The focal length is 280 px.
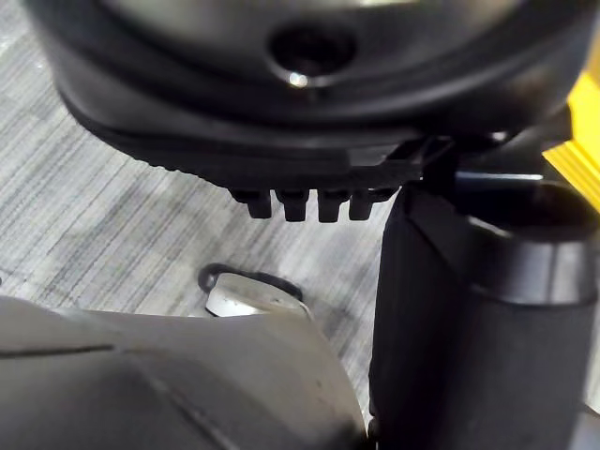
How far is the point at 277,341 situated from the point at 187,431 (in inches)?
2.91

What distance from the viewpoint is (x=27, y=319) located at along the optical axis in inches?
2.51

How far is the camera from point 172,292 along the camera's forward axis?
0.526m

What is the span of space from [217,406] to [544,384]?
0.077m

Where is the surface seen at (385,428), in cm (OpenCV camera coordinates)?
(1.8, 4.6, 6.9)

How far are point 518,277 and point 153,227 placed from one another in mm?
578

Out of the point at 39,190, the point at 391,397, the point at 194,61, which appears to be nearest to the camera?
the point at 194,61

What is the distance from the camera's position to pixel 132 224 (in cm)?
51.3

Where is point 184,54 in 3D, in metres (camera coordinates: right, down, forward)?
(-0.019, -0.027, 0.041)

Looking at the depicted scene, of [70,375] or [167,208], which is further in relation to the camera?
[167,208]

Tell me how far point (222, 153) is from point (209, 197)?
514mm

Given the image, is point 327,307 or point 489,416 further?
point 327,307

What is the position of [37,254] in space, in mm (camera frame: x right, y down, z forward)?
(-482, 25, 486)

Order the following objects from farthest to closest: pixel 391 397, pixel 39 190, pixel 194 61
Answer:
pixel 39 190 > pixel 391 397 > pixel 194 61

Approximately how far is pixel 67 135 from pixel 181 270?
312 mm

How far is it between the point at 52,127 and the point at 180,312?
1.319ft

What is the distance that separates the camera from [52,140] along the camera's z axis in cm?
49.2

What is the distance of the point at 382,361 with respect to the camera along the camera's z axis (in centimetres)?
7.0

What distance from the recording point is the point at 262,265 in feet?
1.823

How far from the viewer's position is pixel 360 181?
0.076 m

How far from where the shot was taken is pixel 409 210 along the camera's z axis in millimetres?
60

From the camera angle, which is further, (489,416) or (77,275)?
(77,275)

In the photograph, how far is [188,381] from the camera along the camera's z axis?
0.068 metres
